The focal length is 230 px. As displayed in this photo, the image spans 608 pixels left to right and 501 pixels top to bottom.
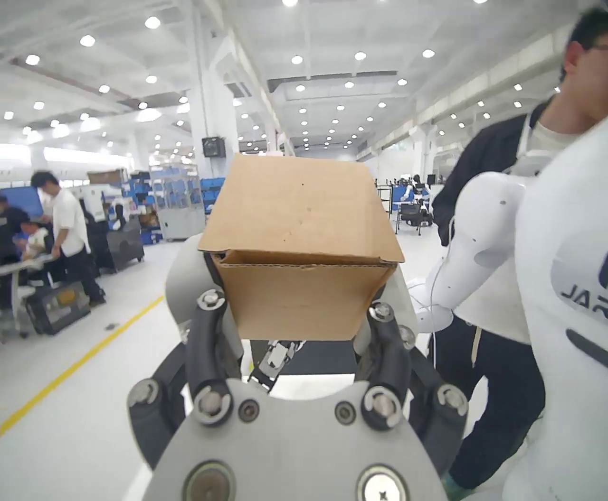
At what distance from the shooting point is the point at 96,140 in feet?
21.473

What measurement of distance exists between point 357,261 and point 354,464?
64mm

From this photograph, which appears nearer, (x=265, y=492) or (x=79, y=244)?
(x=265, y=492)

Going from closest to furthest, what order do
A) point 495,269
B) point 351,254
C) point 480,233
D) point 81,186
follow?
point 351,254
point 480,233
point 495,269
point 81,186

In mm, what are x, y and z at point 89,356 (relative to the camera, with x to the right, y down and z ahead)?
(-1744, 869, 1794)

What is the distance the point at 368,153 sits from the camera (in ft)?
25.051

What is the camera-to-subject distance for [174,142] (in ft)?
25.108

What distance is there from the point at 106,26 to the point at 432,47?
9190 mm

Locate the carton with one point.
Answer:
[304, 209]

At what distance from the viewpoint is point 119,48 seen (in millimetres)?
5728

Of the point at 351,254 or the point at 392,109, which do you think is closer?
the point at 351,254

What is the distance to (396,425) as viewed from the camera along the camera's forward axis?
0.186ft

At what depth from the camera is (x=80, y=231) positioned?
2382mm

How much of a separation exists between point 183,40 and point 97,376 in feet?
27.806

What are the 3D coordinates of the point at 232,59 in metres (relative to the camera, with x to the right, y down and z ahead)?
(-1.830, -5.529, 6.204)

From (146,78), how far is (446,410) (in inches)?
393.00

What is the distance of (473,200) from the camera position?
1.134 feet

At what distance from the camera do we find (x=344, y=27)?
6190 millimetres
